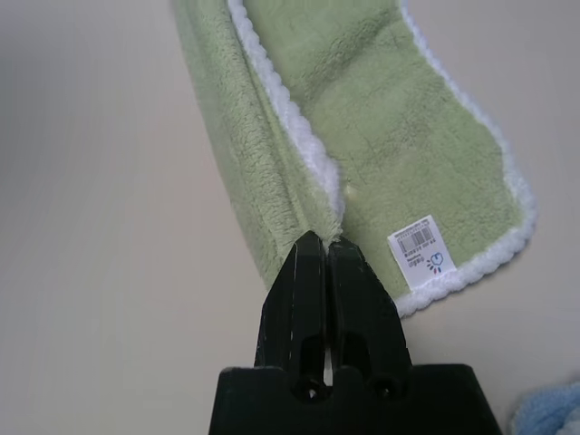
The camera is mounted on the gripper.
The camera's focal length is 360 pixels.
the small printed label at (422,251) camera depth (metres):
0.173
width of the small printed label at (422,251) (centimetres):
2.6
